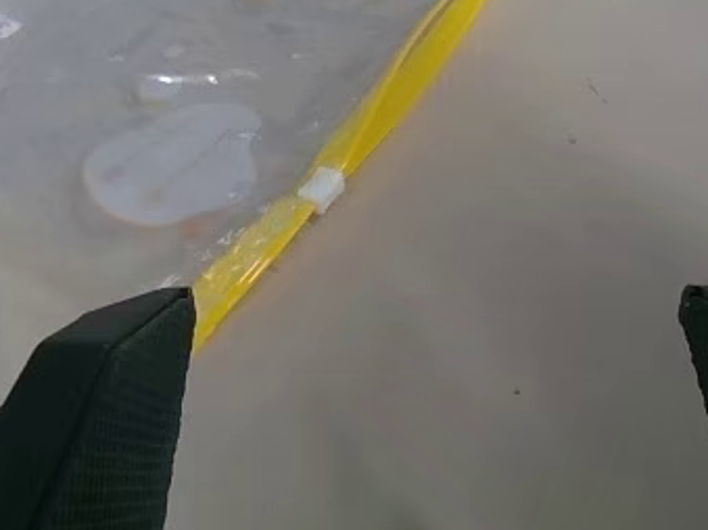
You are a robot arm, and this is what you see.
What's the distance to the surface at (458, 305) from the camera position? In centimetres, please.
It's roughly 17.5 centimetres from the lens.

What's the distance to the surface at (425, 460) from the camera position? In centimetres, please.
It's roughly 15.2 centimetres from the lens.

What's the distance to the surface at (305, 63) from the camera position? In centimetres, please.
It's roughly 22.3 centimetres from the lens.

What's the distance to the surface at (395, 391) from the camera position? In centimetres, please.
It's roughly 16.2 centimetres from the lens.

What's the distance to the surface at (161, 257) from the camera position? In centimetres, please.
It's roughly 18.1 centimetres from the lens.

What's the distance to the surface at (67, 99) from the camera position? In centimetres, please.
It's roughly 20.9 centimetres from the lens.

